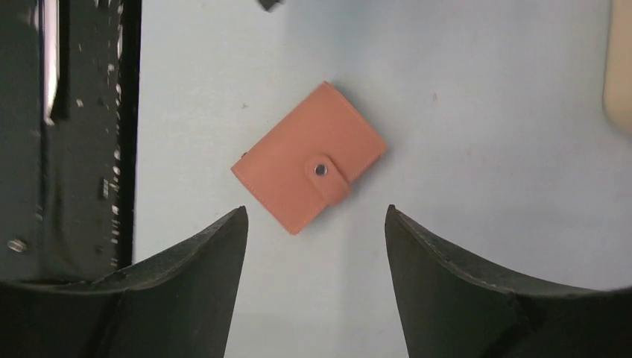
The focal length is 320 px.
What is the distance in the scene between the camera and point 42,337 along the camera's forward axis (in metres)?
0.042

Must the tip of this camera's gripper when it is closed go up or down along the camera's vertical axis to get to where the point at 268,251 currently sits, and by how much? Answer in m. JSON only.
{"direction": "down", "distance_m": 0.046}

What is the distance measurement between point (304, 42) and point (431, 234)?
0.210 meters

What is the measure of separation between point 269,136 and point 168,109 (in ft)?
0.298

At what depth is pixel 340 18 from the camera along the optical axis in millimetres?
266

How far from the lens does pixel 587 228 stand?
0.294m

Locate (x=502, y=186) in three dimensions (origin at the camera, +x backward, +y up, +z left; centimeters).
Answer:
(-28.6, -0.7, -16.5)

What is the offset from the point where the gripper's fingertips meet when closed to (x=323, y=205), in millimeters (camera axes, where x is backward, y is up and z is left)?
(-104, -4, -6)

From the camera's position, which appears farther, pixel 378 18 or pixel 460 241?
pixel 460 241

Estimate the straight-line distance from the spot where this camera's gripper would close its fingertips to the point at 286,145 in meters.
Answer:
0.111

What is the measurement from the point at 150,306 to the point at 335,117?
205 mm

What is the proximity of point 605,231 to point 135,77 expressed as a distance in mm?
439

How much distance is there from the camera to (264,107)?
10.61 inches

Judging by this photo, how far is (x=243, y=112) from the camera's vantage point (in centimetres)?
26.9

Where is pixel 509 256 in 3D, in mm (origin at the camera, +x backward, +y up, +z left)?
(-292, -71, -175)

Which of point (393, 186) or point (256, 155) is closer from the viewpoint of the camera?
point (256, 155)

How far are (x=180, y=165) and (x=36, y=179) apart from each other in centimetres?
11.7

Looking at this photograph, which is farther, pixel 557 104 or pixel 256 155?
pixel 557 104

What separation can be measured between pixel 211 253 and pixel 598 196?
1.142 feet

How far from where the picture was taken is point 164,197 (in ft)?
0.893

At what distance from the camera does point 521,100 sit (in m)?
0.279

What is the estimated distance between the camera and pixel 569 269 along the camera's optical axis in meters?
0.296

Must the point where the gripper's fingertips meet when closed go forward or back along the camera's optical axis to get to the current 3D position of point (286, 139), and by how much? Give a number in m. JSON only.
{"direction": "forward", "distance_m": 0.099}

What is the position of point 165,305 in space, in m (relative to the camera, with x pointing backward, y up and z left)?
(-0.069, -0.027, 0.033)

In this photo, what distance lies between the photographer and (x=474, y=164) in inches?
11.12
